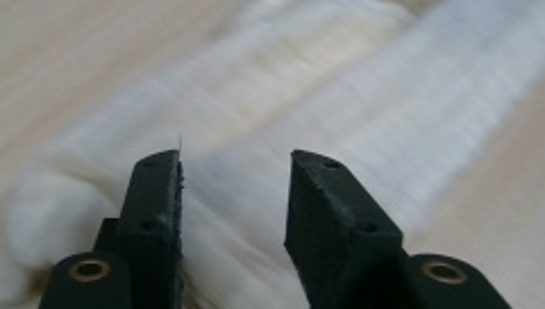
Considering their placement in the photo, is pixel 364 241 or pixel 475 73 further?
pixel 475 73

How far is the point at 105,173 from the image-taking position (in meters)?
0.159

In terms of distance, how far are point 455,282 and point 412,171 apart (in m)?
0.108

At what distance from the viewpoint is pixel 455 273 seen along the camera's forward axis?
76 millimetres

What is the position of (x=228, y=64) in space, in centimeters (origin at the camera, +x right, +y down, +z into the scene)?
(-1.7, -3.4, 18.7)

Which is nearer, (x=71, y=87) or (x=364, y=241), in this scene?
(x=364, y=241)

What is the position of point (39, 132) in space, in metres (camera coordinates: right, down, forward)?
(-0.082, -0.008, 0.163)

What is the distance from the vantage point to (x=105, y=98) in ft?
0.567

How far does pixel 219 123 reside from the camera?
0.574ft

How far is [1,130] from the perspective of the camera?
0.161 meters

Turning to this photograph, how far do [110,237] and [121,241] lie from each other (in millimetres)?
14

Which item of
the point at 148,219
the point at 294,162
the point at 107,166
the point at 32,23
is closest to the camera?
the point at 148,219

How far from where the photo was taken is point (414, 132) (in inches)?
7.28

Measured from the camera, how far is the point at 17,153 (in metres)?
0.158

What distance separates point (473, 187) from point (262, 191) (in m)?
0.072

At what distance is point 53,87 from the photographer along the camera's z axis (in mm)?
172

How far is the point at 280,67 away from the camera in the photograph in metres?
0.190

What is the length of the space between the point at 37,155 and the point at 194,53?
7.0cm

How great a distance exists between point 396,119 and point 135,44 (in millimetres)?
101

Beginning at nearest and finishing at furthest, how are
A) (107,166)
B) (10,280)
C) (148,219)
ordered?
(148,219) → (10,280) → (107,166)

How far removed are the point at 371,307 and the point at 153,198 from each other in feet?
0.131

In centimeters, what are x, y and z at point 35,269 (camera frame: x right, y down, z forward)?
(-7.2, 3.5, 14.0)
